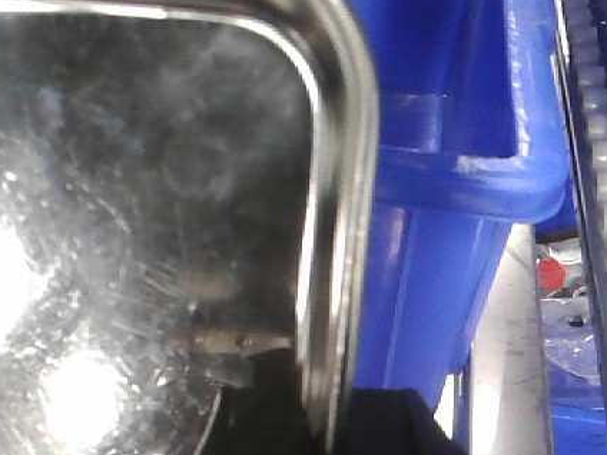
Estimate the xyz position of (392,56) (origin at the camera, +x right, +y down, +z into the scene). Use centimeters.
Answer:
(7.3, -13.9, 58.1)

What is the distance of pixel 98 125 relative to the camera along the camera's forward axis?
0.490 feet

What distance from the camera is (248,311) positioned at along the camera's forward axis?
5.84 inches

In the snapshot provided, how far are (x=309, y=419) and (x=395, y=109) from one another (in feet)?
1.654

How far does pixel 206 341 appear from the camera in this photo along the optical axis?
5.98 inches

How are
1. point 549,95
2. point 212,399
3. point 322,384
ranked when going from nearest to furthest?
point 322,384 < point 212,399 < point 549,95

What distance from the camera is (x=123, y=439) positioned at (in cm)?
16.0

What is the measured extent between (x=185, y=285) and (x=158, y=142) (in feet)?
0.101

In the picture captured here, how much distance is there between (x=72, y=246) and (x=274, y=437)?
74mm

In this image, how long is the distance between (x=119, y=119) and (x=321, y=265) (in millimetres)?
53

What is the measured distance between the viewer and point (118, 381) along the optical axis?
15.7 cm

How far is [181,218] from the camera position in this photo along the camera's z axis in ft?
0.491

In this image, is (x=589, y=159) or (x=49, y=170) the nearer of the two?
(x=49, y=170)

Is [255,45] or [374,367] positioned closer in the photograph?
[255,45]

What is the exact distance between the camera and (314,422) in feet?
0.349

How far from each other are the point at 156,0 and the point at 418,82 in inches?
18.64

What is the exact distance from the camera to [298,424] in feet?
0.344

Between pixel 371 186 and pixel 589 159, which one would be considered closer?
pixel 371 186

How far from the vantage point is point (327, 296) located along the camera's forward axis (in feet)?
0.432

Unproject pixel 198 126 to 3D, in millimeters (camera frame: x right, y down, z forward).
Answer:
(-22, -21, 147)

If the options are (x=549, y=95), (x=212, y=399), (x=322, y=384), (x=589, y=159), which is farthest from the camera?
(x=589, y=159)

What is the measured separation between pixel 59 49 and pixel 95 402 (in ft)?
0.252

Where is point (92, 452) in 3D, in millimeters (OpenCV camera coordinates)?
(-48, 51, 161)
